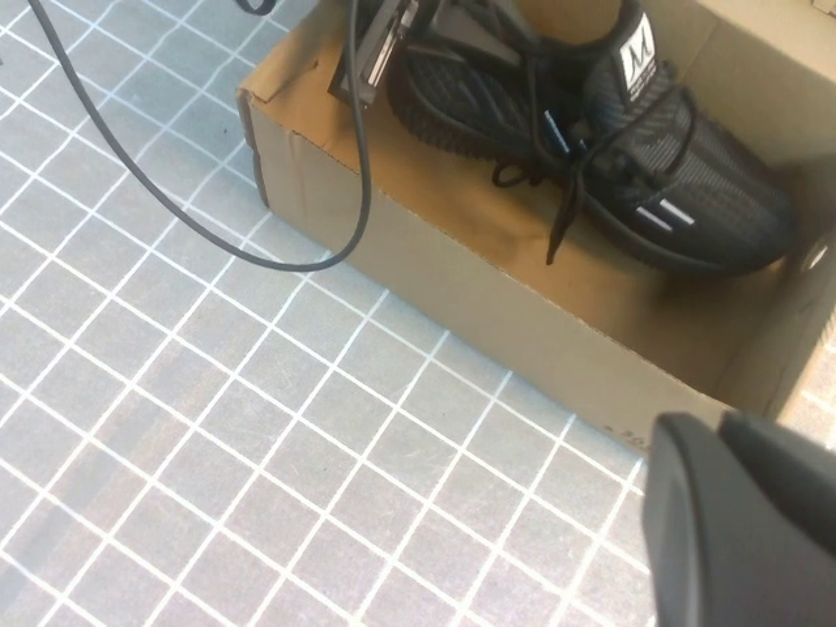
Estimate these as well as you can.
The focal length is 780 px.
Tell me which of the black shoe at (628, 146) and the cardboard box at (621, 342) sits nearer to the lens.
the black shoe
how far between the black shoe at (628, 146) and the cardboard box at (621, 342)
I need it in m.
about 0.14 m
